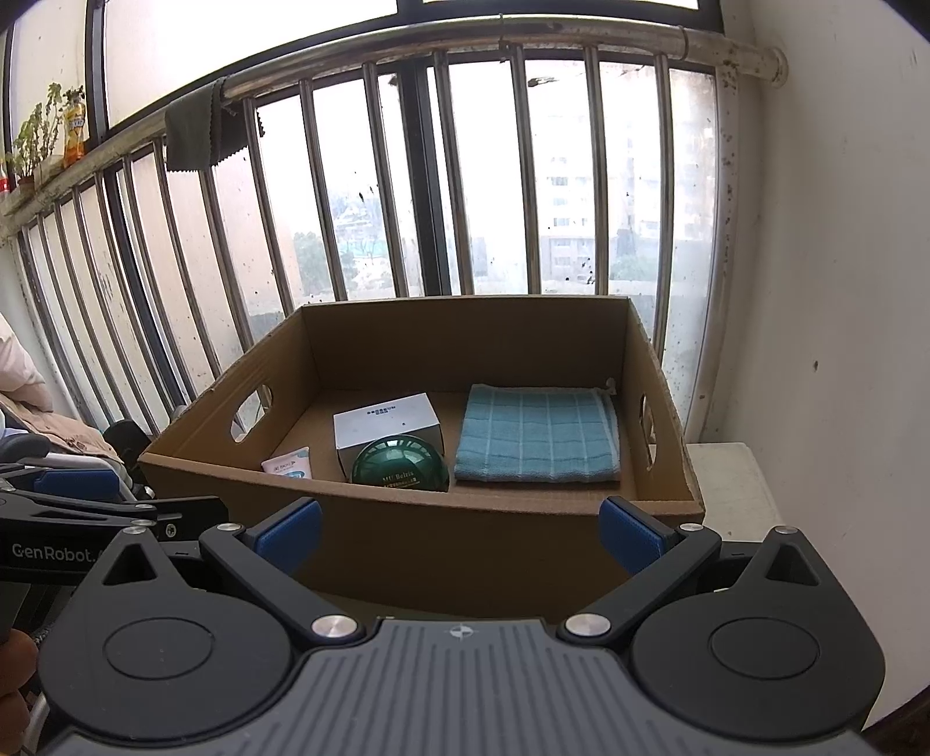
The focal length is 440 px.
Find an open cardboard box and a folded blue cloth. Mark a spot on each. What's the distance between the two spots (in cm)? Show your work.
Open cardboard box: pixel (442, 541), depth ≈ 21.7 cm
Folded blue cloth: pixel (535, 434), depth ≈ 39.6 cm
Difference in the image plane ≈ 8.8 cm
Depth difference = 39.6 - 21.7 = 17.9 cm
Total distance = √(difference in the image plane² + depth difference²) = √(8.8² + 17.9²) = 19.9 cm
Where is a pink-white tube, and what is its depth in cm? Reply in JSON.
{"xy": [288, 463], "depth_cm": 38.4}
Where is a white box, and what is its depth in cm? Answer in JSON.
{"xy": [387, 425], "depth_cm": 38.7}
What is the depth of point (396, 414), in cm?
39.8
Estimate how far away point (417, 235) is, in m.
0.735
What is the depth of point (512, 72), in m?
0.521
